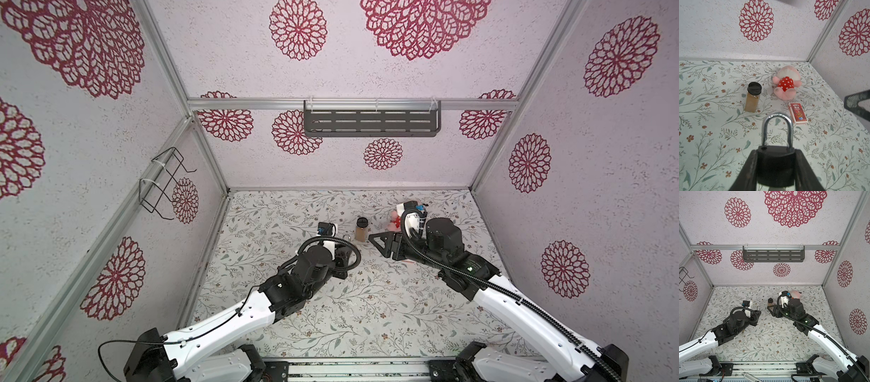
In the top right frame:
Looking at this photo, is point x=820, y=97 farther from the camera than the black padlock at x=775, y=167? Answer yes or no. yes
distance from camera to the red matchbox at x=797, y=113, in metres? Answer in a sentence. In this image, the depth of the red matchbox at x=797, y=113 is roughly 0.434 m.
between point x=866, y=114 and the pink plush toy at x=786, y=82 which is further from camera
Answer in a sentence. Depth comparison of point x=866, y=114 and the pink plush toy at x=786, y=82: the farther is the pink plush toy at x=786, y=82.
Where along the depth axis is point x=833, y=154, counting from the camera, in metres? Answer in a sentence. The estimated depth of point x=833, y=154 from the camera is 0.392 m.
I need to know which is nearer the camera, point x=727, y=175 or point x=824, y=153. Answer in a sentence. Between point x=727, y=175 and point x=824, y=153, the one closer to the camera is point x=727, y=175.
What's the depth to point x=793, y=110, in metres? Tell me briefly. Looking through the camera, point x=793, y=110 is about 0.436 m away.
Range to point x=821, y=169, in metres? Tell me briefly. The camera's distance to point x=821, y=169 comes out to 0.347 m.
